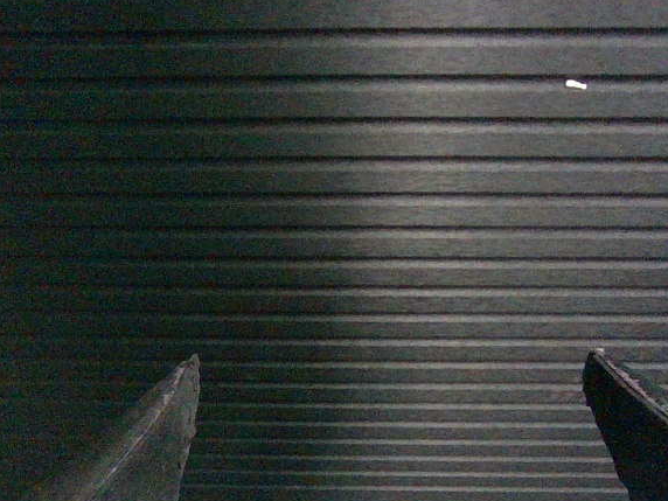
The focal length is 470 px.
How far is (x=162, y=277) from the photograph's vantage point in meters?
0.319

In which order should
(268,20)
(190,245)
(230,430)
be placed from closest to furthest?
(268,20) → (190,245) → (230,430)

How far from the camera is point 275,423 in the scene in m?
0.382

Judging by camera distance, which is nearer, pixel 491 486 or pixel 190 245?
pixel 190 245

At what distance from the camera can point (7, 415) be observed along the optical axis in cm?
37.4

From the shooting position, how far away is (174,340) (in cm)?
34.2

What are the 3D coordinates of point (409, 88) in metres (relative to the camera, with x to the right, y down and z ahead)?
(0.041, -0.089, 0.259)

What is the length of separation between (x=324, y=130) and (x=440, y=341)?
174mm

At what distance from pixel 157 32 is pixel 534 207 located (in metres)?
0.235

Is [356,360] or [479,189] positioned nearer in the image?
[479,189]

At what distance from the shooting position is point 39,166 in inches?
11.26

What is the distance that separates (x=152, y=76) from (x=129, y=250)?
113mm

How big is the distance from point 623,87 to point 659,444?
242 mm

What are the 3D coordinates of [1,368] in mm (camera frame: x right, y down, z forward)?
(-251, 89, 356)

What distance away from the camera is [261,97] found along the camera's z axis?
26.3 centimetres

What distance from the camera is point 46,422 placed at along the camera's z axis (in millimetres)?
375

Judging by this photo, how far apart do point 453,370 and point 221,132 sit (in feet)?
0.776

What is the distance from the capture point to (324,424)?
1.253ft

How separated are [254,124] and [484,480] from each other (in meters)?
0.353

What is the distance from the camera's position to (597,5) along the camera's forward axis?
24.0cm

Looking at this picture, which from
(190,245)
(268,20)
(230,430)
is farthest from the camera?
(230,430)

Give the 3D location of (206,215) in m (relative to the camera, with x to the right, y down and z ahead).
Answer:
(-0.080, -0.022, 0.296)

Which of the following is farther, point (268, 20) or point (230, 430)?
point (230, 430)
